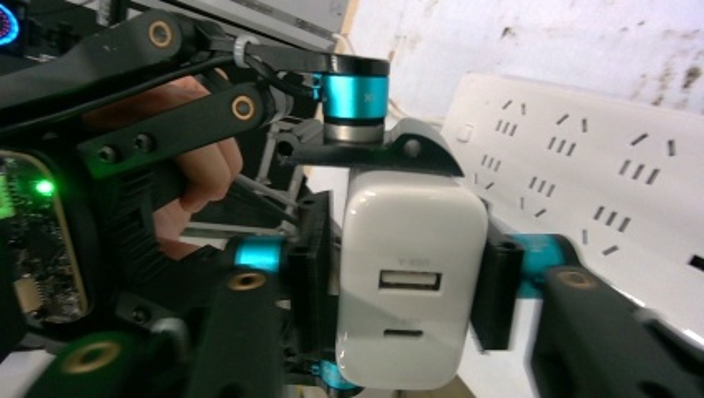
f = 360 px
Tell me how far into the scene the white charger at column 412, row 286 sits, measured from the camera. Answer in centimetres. 9.6
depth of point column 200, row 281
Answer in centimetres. 8.9
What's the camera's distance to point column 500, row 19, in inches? 11.5
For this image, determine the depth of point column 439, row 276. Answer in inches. 3.8
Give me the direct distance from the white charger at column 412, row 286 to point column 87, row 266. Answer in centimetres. 7.5
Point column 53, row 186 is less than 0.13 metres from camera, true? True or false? True.
